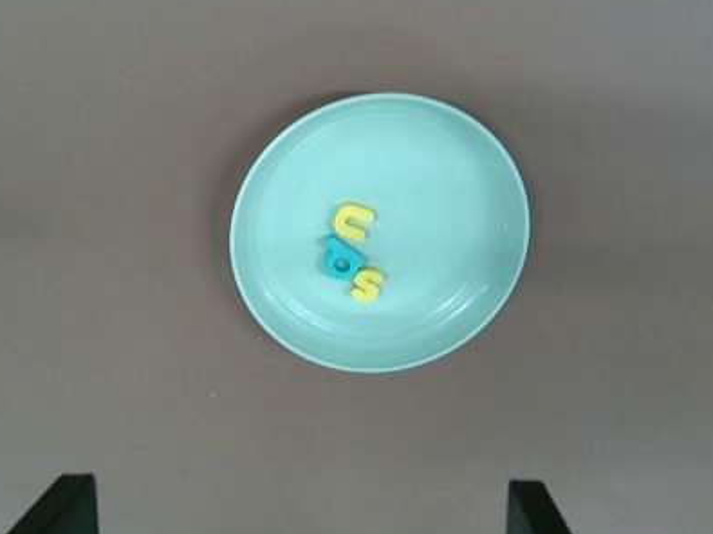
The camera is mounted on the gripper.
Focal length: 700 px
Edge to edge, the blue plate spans 19.7 cm.
